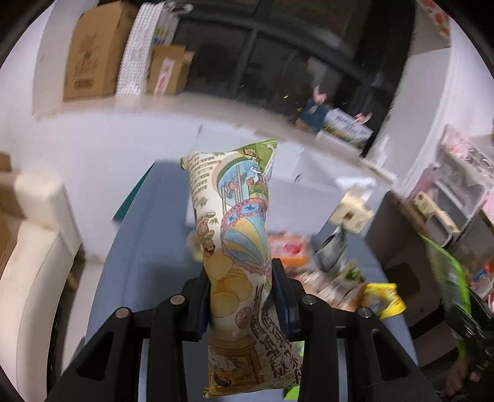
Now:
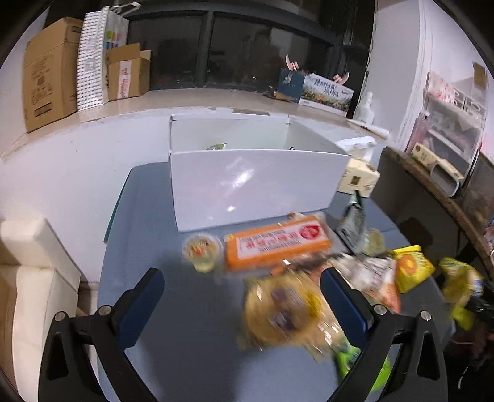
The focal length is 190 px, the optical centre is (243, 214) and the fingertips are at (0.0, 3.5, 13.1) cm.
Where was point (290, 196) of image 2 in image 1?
[287, 218]
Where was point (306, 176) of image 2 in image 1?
[302, 203]
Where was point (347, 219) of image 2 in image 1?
[328, 245]
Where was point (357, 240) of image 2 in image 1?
[334, 264]
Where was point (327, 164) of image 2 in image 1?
[322, 196]
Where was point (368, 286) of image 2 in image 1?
[332, 300]
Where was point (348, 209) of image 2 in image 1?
[331, 237]
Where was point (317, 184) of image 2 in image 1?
[310, 212]
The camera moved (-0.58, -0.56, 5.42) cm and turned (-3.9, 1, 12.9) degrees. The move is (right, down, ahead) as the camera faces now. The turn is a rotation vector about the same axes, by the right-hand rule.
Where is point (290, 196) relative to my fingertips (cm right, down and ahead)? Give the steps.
In image 1: (287, 218)
Lens distortion: small
Corrected for the turn = (287, 218) rotated by (3.9, -1, -12.9) degrees = (282, 196)
Parallax in x = 282 - 290 = -8 px, too small to triangulate
Depth by eye ~ 29.4 cm
Right of the camera ~ 7.5 cm
Down from the camera ~ -2.8 cm
Offset = (right, down, depth) - fingertips = (7.5, -2.8, 29.4) - (0.0, 3.5, 13.1) = (7.5, -6.3, 16.3) cm
If I closed now, would that point be between the fingertips? no
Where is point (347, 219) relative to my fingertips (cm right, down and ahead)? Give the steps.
In image 1: (328, 245)
Lens distortion: too large to triangulate
Depth by eye ~ 23.3 cm
Right of the camera ~ 14.2 cm
Down from the camera ~ 0.7 cm
Offset = (right, down, depth) - fingertips = (14.2, 0.7, 23.3) - (0.0, 3.5, 13.1) = (14.2, -2.8, 10.2) cm
If I closed now, would that point be between the fingertips? no
